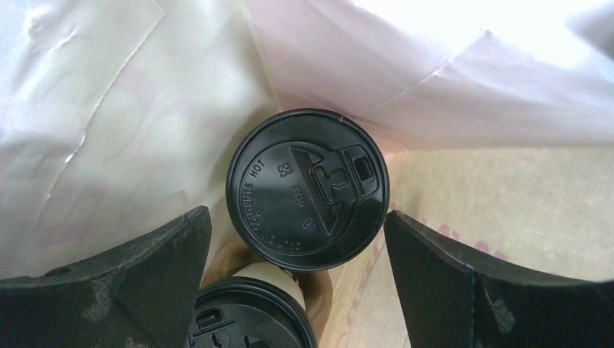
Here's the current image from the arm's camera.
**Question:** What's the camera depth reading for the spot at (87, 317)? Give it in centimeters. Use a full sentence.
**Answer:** The z-distance from the camera to the spot at (87, 317) is 6.5 cm.

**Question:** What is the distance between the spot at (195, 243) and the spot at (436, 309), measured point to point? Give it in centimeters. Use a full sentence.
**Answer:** The distance from the spot at (195, 243) to the spot at (436, 309) is 9.2 cm.

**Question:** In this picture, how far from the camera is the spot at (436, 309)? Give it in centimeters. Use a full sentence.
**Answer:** The depth of the spot at (436, 309) is 9.2 cm.

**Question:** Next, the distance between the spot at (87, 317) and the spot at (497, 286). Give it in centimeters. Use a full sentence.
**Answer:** The Euclidean distance from the spot at (87, 317) to the spot at (497, 286) measures 8.6 cm.

